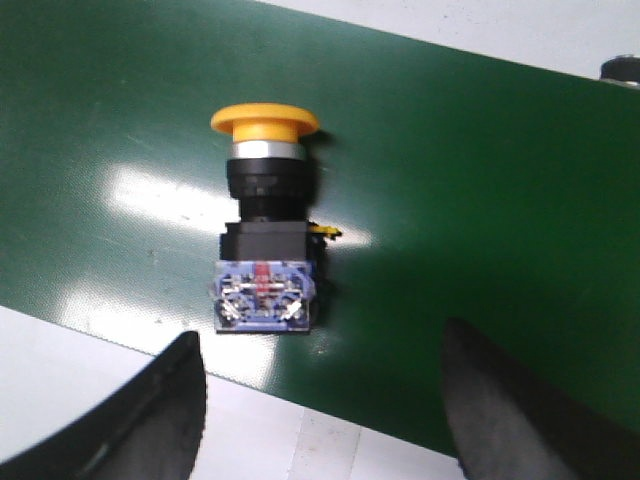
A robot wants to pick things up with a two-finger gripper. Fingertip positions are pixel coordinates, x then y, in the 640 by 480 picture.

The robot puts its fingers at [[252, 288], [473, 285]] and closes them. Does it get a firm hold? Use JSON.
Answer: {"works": false, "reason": "finger_hits_object"}

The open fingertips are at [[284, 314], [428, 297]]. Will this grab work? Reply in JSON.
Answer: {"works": false, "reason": "finger_hits_object"}

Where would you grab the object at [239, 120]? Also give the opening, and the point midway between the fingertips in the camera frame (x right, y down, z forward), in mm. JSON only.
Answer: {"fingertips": [[209, 226], [348, 225]], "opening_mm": 53, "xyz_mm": [-14, -1, 185]}

